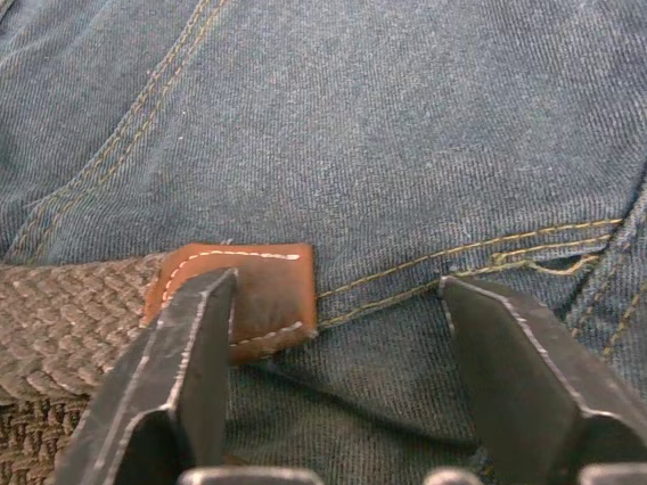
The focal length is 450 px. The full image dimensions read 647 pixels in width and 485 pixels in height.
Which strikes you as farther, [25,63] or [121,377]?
[25,63]

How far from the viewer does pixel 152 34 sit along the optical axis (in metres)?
0.15

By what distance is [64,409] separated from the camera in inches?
3.95

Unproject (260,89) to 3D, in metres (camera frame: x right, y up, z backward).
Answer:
(-0.019, 0.046, -0.134)

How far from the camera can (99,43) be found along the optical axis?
0.15 m

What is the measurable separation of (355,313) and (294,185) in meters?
0.04

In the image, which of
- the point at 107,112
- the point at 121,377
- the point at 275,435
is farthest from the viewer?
the point at 107,112

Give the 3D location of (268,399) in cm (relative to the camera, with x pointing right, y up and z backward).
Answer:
(-1.3, -3.8, -10.7)

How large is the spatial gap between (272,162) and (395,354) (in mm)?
61

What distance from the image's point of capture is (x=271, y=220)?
11.8cm

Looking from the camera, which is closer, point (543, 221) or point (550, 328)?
point (550, 328)

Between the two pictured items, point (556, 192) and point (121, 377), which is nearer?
point (121, 377)

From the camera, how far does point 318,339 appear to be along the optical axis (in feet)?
0.35

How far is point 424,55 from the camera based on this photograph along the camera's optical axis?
12.6 centimetres

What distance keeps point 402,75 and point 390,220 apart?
0.04 metres

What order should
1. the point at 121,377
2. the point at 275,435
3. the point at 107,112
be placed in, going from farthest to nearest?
the point at 107,112 → the point at 275,435 → the point at 121,377

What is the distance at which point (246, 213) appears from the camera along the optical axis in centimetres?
12.1

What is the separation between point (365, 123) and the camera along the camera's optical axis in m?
0.12

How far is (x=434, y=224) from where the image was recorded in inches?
4.28

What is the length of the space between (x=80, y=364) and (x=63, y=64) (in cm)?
10.9

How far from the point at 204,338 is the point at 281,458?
47 mm

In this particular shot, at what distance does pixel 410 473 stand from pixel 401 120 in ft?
0.28

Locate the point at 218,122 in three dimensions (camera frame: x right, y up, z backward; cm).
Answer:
(-3.1, 3.6, -13.3)
